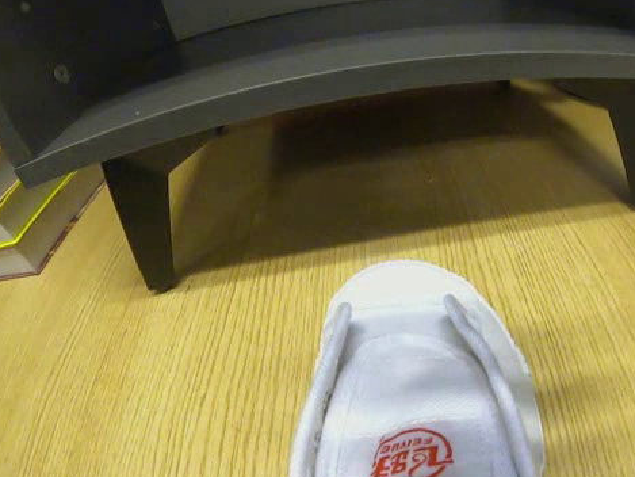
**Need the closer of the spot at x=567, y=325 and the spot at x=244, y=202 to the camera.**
the spot at x=567, y=325

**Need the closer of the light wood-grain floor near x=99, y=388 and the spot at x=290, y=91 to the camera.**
the spot at x=290, y=91

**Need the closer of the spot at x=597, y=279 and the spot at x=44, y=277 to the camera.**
the spot at x=597, y=279

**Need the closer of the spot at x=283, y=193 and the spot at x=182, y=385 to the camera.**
the spot at x=182, y=385

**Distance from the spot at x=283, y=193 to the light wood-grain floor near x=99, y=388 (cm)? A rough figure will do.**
20 centimetres

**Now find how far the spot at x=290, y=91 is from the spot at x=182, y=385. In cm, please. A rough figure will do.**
16 centimetres

